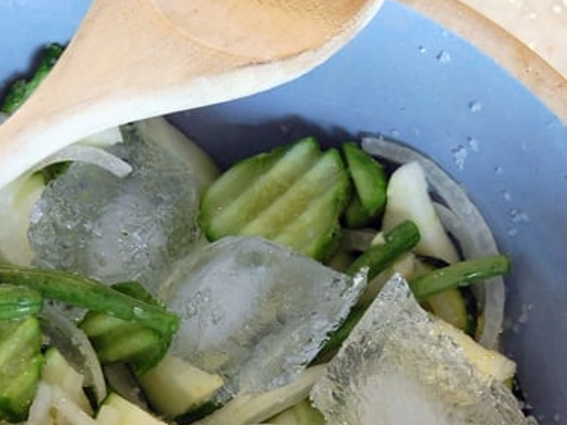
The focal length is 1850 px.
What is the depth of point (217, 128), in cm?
60.7
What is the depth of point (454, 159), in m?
0.578
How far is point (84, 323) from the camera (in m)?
0.561
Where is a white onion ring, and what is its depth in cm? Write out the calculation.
Pixel: (458, 226)
Opposite edges: (377, 134), (502, 331)
Span in the image = √((502 - 377)² + (331 - 134)²) = 233 px
Actual span ≈ 7.3 cm
Depth = focal length · actual span / span in the image = 1850 · 7.3 / 233 = 58.0 cm
